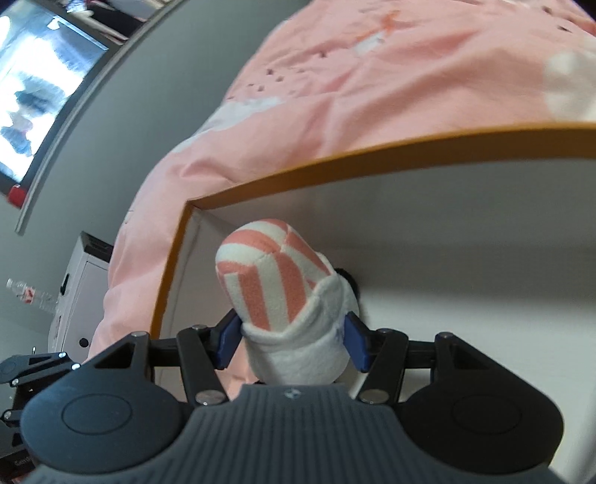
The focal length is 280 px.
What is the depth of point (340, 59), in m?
0.331
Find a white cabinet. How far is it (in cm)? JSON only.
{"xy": [78, 294], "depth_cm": 57.5}
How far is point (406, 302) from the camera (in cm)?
18.1
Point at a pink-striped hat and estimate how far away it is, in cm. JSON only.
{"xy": [276, 290], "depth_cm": 11.7}
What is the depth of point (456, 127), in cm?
16.7
